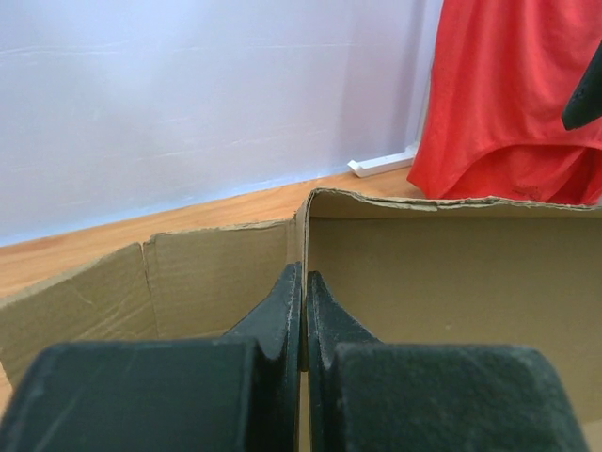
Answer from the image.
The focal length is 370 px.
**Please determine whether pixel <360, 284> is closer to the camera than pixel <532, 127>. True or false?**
True

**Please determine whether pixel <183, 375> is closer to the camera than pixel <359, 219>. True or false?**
True

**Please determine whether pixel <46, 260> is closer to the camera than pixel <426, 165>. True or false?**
True

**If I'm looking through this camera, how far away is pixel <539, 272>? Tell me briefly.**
Estimated at 8.3 in.

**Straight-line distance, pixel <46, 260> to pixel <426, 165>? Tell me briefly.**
Looks like 22.4 in.

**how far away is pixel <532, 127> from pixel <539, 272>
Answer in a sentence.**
It comes to 17.0 in.

